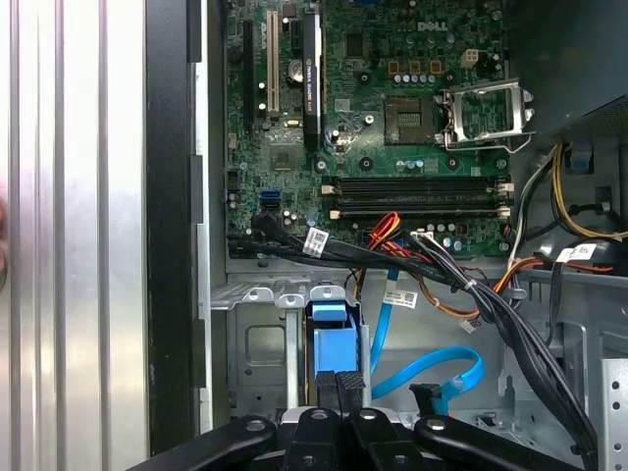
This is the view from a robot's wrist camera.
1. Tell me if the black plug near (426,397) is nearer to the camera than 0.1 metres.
nope
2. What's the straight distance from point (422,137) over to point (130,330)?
0.308 metres
